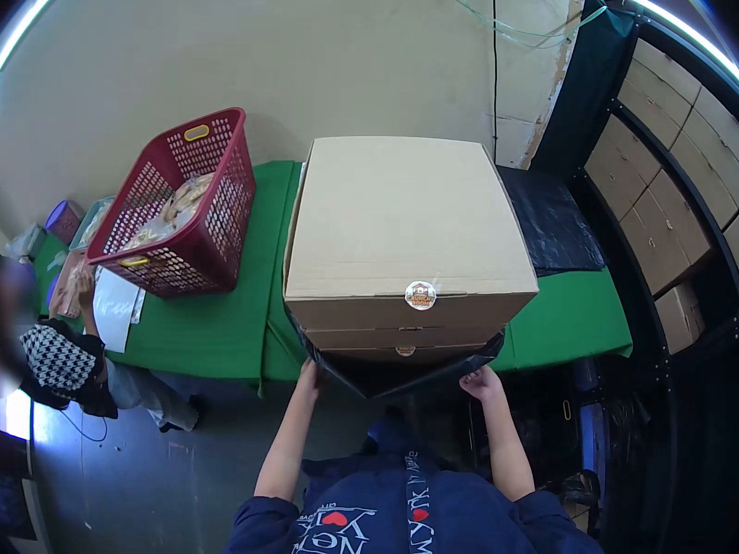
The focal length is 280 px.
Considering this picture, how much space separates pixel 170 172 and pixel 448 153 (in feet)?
3.26

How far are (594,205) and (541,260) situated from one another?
1.493 feet

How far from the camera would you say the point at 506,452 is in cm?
38.4

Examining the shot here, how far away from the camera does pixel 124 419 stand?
3.371ft

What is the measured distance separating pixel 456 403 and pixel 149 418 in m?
1.65

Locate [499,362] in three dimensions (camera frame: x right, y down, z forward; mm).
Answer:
(335, 218, 648)

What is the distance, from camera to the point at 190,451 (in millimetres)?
1113

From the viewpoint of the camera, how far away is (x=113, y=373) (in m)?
0.61

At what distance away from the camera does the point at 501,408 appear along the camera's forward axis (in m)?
0.46

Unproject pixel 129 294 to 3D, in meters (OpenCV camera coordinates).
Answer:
(-0.861, 0.060, 0.747)

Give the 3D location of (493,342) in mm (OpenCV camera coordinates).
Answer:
(236, 124, 492)

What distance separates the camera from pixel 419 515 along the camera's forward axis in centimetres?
21.6

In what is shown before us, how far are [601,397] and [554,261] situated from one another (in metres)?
0.68

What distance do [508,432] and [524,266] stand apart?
12.40 inches

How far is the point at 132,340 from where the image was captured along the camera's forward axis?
66.6 centimetres

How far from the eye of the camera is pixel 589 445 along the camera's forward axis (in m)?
0.99

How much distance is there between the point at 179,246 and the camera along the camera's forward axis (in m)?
0.50

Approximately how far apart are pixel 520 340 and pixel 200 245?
83.3 centimetres
